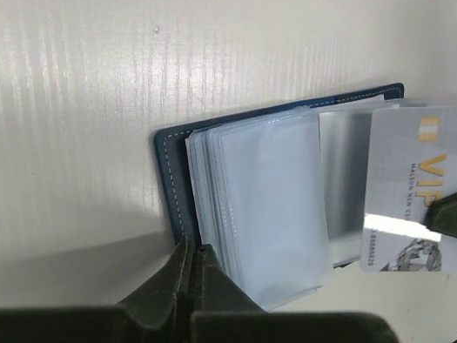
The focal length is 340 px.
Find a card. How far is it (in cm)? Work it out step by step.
Pixel: (426, 150)
Endpoints: (419, 270), (431, 107)
Size in pixels = √((431 − 419)² + (270 − 107)²) = 163 px
Physical size ≈ 8.4 cm
Depth = focal length × physical size ÷ size in pixels = 340 × 8.4 ÷ 163 = 17.5 cm
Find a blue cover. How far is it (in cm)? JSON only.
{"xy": [169, 139], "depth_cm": 14.3}
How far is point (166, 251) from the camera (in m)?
0.156
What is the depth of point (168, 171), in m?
0.145
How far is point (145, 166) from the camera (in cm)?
14.2
